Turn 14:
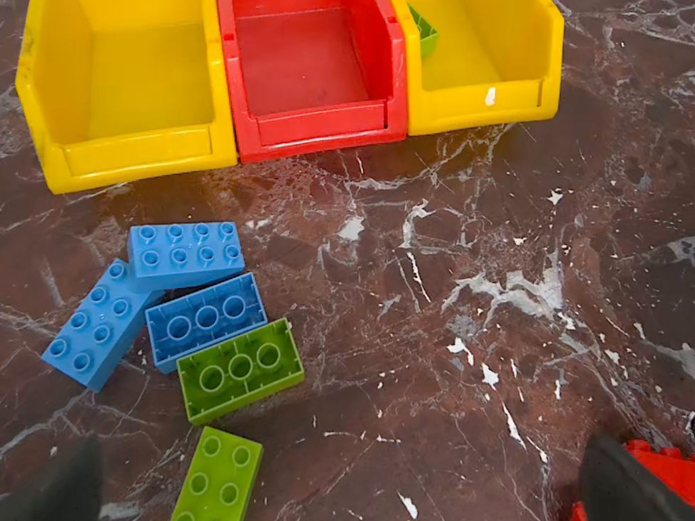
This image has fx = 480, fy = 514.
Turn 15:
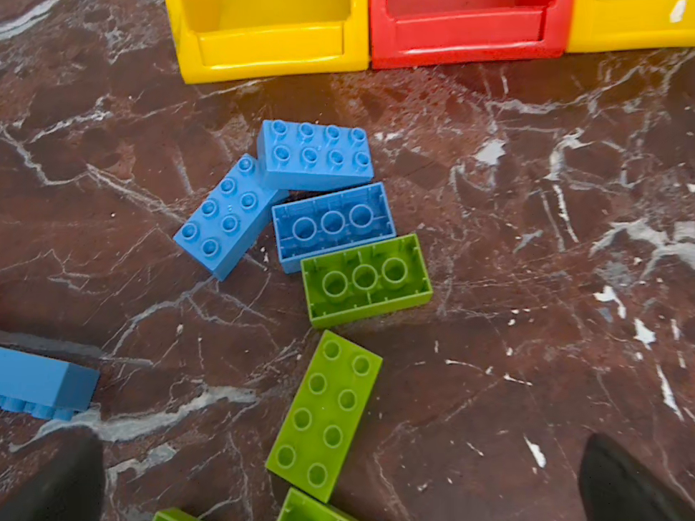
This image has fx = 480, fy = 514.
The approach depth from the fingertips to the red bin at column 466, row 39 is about 245 mm.
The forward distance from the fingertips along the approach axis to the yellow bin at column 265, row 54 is 247 mm.
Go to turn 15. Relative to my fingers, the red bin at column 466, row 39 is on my right.
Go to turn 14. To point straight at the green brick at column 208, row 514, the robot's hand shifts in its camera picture down.
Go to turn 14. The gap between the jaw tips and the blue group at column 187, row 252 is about 210 mm.
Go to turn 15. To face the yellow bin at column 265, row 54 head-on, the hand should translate 43 mm to the left and 24 mm up.
